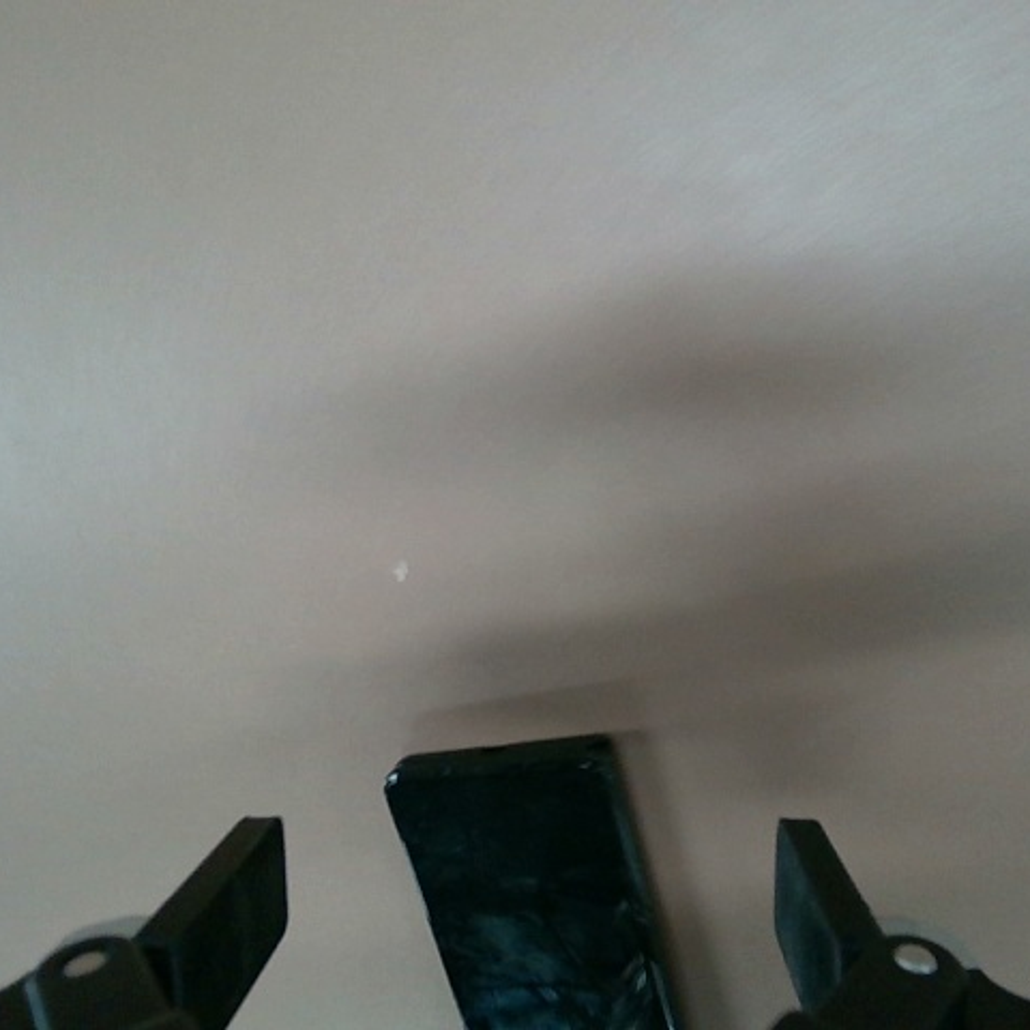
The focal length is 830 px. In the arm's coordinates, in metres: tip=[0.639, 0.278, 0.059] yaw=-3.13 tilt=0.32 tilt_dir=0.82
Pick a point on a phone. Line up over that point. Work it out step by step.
Phone: at (518, 835)
Where the gripper would land: (601, 673)
Gap right in the picture ≈ -0.024 m
Gap up in the picture ≈ -0.049 m
Picture right, in the arm's axes = (cos(yaw), sin(yaw)) = (cos(-3.13), sin(-3.13)) = (-1.000, -0.012)
Picture up, in the arm's axes = (-sin(yaw), cos(yaw)) = (0.012, -1.000)
Move = gap right × picture right + gap up × picture up = -0.024 × (-1.000, -0.012) + (-0.049) × (0.012, -1.000) = (0.023, 0.049) m
Goal = tip + move = (0.639, 0.278) + (0.023, 0.049) = (0.662, 0.327) m
Length of the move = √(0.023² + 0.049²) = 0.054 m
Lined up before the move (within 0.02 m)? 0.054 ≥ 0.02, so no
